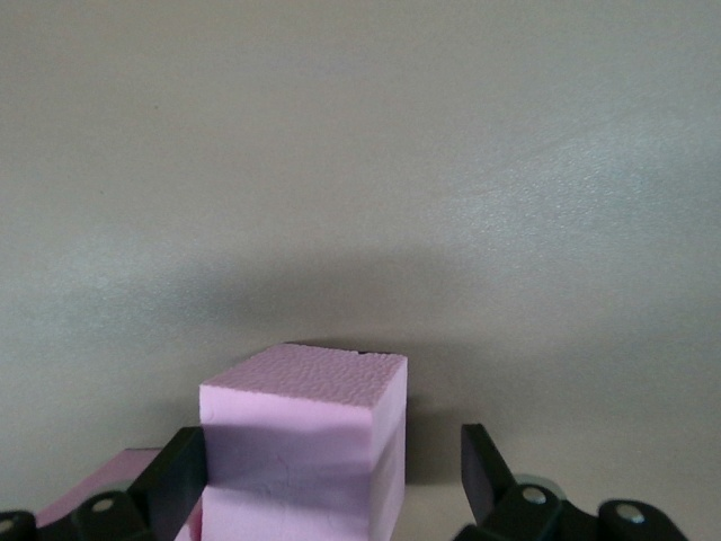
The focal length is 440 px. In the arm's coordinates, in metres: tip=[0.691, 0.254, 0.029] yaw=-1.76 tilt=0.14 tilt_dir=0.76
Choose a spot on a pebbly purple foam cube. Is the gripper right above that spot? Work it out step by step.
Pebbly purple foam cube: at (304, 422)
Spot straight below the gripper: (334, 431)
Offset right in the image ≈ -0.004 m
Offset up in the image ≈ 0.014 m
Image right, in the arm's axes = (cos(yaw), sin(yaw)) = (cos(-1.76), sin(-1.76)) = (-0.188, -0.982)
Image up, in the arm's axes = (-sin(yaw), cos(yaw)) = (0.982, -0.188)
Move = offset right × image right + offset up × image up = -0.004 × (-0.188, -0.982) + 0.014 × (0.982, -0.188) = (0.014, 0.001) m
Goal = tip + move = (0.691, 0.254) + (0.014, 0.001) = (0.705, 0.255) m
Distance to move = √(0.014² + 0.001²) = 0.014 m
Lined up (within 0.02 m)? 0.014 < 0.02, so yes
